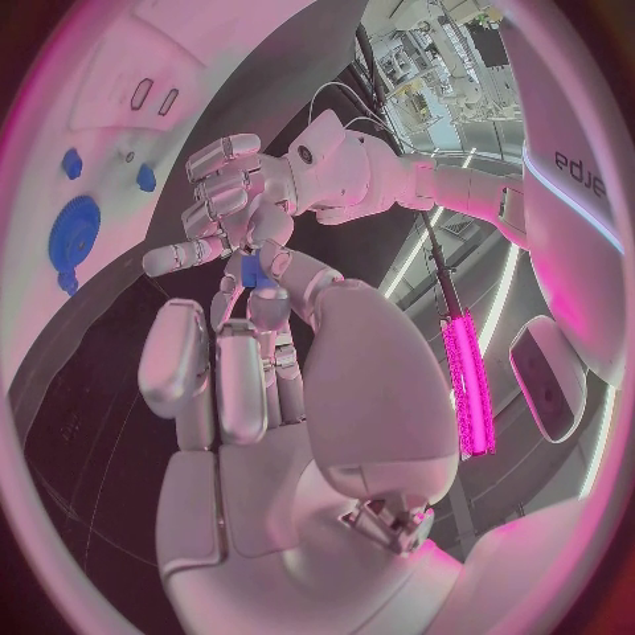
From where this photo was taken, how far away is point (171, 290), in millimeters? 654
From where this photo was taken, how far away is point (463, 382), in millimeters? 436
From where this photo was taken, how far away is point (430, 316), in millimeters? 2756
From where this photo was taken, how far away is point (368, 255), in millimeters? 1194
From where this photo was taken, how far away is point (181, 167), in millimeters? 190
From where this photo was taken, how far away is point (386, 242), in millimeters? 1250
